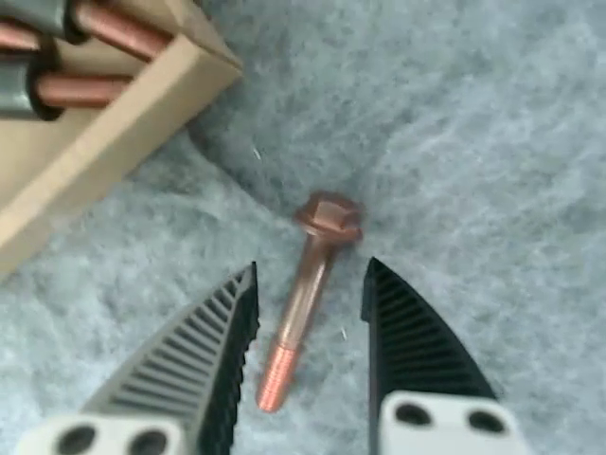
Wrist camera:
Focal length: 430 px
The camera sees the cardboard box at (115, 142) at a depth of 9.8 centimeters.
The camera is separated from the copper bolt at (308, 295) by 13.1 centimeters.
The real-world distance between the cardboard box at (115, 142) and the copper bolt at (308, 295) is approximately 6.8 centimeters.
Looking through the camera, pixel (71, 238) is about 14.4 centimeters away.
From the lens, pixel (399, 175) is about 12.7 centimeters away.
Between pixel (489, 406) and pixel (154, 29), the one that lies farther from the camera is pixel (154, 29).
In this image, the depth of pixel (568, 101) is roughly 11.7 centimeters.
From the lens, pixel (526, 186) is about 12.3 centimeters away.
